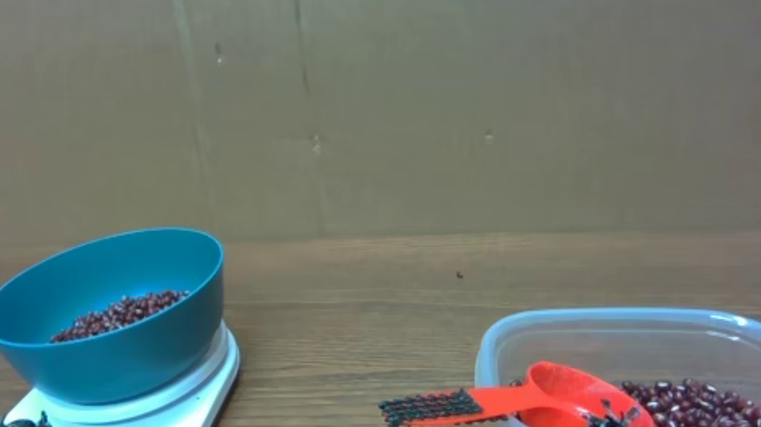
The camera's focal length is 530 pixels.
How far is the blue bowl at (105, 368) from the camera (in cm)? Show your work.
Actual size ≈ 13.7 cm
Edge pixels: (4, 355), (221, 282)
Size in pixels = sqrt((221 - 4)^2 + (355 - 282)^2) = 229 px
Depth = focal length * actual size / size in pixels = 530 * 13.7 / 229 = 31.7 cm
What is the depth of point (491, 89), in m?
0.549
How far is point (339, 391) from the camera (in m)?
0.391
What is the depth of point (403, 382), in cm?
39.2
